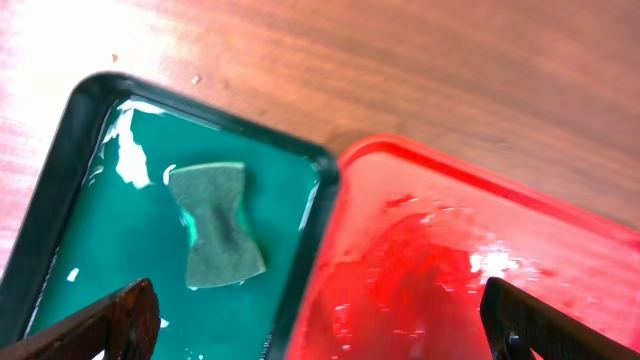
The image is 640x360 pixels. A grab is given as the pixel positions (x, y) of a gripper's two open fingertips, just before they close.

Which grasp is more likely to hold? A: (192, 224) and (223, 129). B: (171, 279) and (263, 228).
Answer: B

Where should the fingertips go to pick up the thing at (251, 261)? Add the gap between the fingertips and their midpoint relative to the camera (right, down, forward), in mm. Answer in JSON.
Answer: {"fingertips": [[175, 230], [258, 215]], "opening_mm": 63, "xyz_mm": [-80, 32, 251]}

